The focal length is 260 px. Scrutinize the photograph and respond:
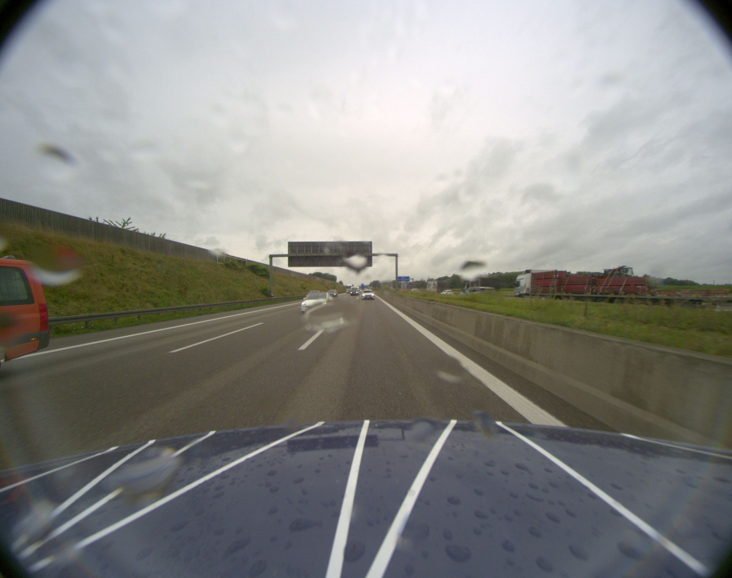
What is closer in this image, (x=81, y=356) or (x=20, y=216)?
(x=81, y=356)

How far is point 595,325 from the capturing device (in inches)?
193

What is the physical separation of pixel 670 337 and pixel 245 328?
12782 mm

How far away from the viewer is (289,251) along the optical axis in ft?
143

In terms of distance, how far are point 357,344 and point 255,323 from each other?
26.4 feet

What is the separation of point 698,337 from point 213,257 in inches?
1914

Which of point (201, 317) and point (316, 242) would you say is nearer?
point (201, 317)

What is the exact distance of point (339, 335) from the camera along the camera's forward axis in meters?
9.35

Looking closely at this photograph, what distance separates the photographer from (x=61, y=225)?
21035 millimetres

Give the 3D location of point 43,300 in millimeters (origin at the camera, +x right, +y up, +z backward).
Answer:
(-6870, -196, -5447)

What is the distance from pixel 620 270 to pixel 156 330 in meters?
28.3

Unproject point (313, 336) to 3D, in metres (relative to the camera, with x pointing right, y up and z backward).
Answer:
(-1.97, -1.61, -9.28)

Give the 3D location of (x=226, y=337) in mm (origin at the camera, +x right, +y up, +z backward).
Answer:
(-5268, -1701, -9614)

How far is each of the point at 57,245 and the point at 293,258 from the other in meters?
26.6

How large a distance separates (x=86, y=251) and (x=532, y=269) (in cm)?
3973

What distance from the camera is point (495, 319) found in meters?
5.74

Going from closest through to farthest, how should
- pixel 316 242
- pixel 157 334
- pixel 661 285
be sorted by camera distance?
pixel 157 334, pixel 661 285, pixel 316 242

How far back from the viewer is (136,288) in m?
20.4

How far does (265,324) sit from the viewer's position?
1335 cm

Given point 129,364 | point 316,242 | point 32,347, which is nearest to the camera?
point 32,347

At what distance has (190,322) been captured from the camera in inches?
587

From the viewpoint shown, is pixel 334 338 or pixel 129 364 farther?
pixel 334 338

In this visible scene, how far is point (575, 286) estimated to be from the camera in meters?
21.2
